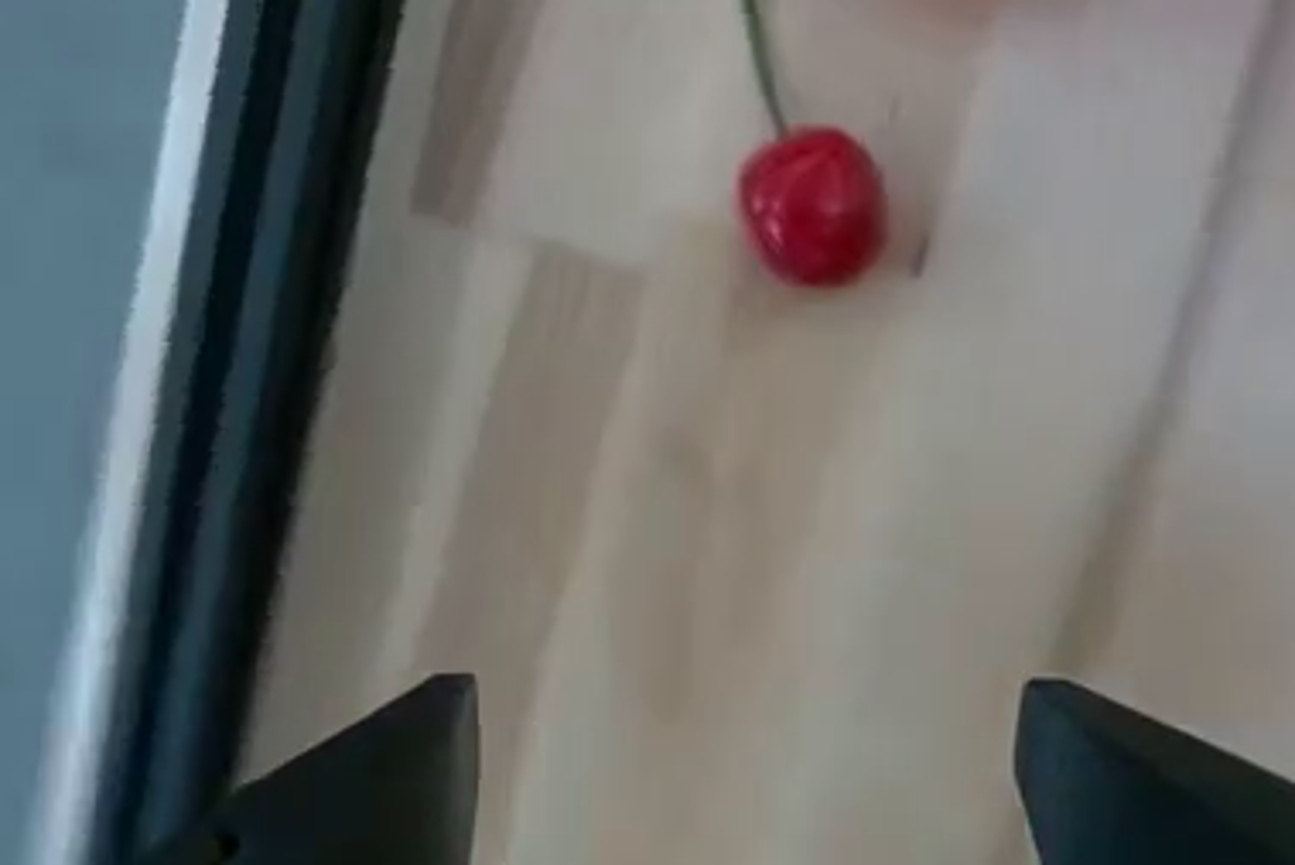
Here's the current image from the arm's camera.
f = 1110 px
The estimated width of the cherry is 2.1 cm.
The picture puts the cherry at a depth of 16.0 cm.
